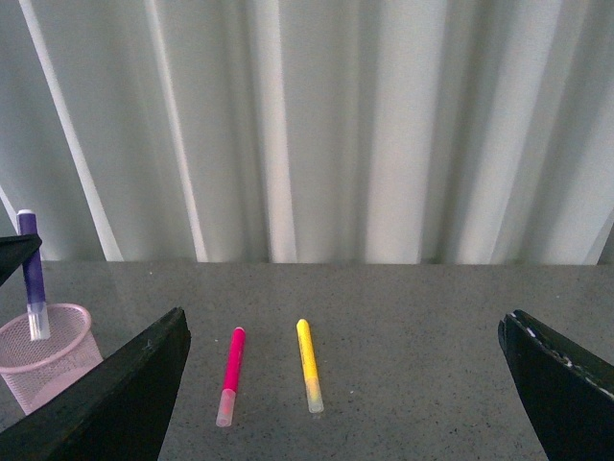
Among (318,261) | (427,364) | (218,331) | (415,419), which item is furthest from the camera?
(318,261)

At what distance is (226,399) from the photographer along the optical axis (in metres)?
0.403

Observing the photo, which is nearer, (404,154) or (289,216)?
(404,154)

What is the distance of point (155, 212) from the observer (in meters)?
0.662

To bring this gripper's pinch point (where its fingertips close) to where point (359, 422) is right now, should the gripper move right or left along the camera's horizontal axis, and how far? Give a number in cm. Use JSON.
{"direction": "right", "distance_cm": 4.5}

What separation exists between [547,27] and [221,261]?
567 millimetres

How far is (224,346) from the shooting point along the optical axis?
0.483 m

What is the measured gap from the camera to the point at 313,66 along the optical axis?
0.497 meters

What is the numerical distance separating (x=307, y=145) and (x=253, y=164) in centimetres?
10.8

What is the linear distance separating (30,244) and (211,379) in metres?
0.235

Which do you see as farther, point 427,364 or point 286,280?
point 286,280

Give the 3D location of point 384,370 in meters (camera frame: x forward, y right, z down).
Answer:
(0.442, 0.089, 0.157)

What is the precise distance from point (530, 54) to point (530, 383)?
1.659ft

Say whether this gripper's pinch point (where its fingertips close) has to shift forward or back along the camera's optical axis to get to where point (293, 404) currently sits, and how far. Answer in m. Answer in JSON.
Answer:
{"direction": "forward", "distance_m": 0.306}

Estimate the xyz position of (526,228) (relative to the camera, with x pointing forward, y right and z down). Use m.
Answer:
(0.660, 0.380, -0.012)

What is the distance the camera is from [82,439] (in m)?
0.061

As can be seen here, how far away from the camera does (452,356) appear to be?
0.457 m

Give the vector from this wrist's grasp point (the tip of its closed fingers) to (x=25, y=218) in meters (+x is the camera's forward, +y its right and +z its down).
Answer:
(0.210, -0.240, -0.036)

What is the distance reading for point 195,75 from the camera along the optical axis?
1.677ft

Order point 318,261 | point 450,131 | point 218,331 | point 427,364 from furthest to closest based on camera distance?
1. point 318,261
2. point 450,131
3. point 218,331
4. point 427,364

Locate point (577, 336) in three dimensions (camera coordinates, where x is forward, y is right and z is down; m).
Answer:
(0.486, 0.346, 0.130)

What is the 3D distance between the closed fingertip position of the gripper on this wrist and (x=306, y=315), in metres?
0.439

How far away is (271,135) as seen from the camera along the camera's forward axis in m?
0.541

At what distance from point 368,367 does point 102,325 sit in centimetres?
36.6

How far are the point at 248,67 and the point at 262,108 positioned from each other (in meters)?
0.062

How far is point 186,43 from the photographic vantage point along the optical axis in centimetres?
48.9

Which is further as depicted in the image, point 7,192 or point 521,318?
point 7,192
